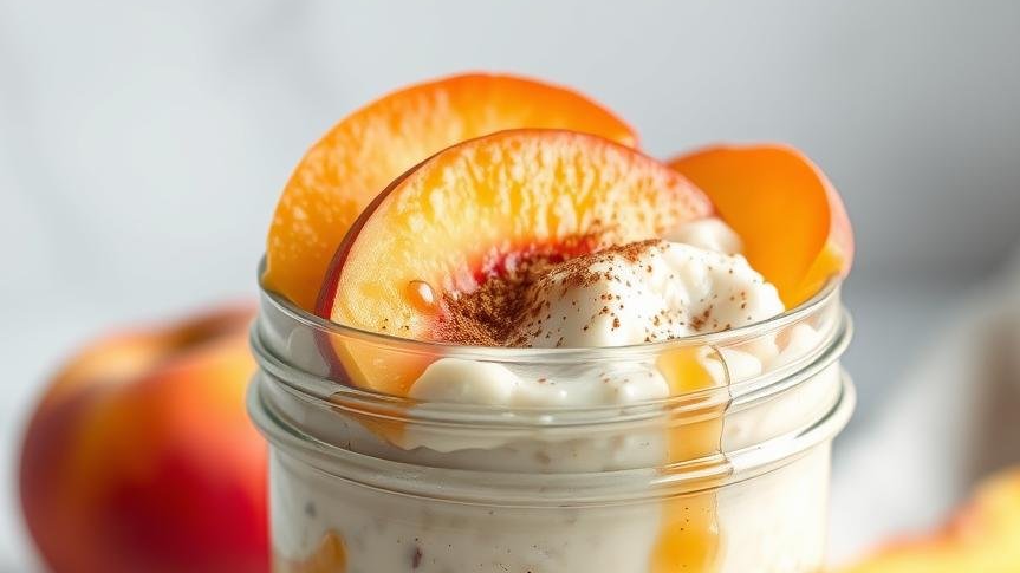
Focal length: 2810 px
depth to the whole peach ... 54.2cm
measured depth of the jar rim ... 38.2cm
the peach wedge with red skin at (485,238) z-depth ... 40.5cm
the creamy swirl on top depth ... 38.7cm
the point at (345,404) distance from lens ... 39.4cm
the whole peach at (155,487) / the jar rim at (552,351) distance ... 17.8cm
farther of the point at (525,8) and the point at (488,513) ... The point at (525,8)
